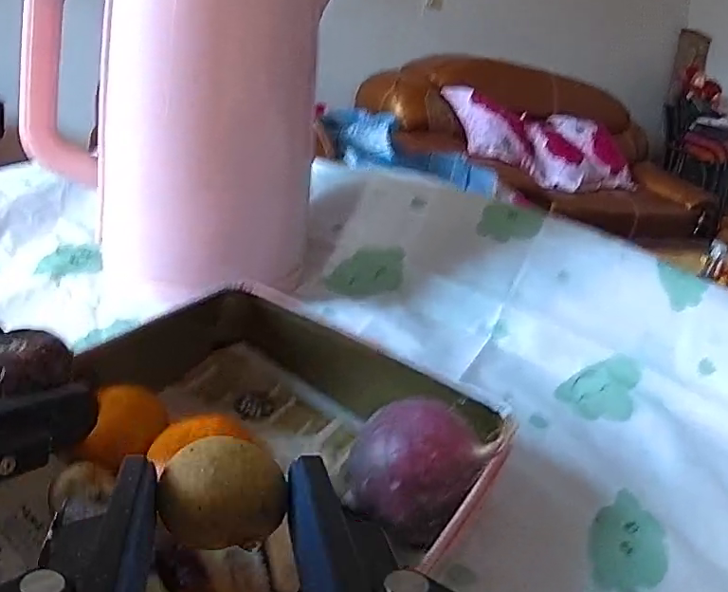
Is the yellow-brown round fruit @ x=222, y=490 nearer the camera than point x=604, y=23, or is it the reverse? The yellow-brown round fruit @ x=222, y=490
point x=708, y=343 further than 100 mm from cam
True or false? True
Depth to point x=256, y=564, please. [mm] 136 mm
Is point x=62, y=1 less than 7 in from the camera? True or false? False
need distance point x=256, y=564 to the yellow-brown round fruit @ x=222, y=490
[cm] 4.2 cm
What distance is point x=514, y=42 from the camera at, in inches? 119.1 in
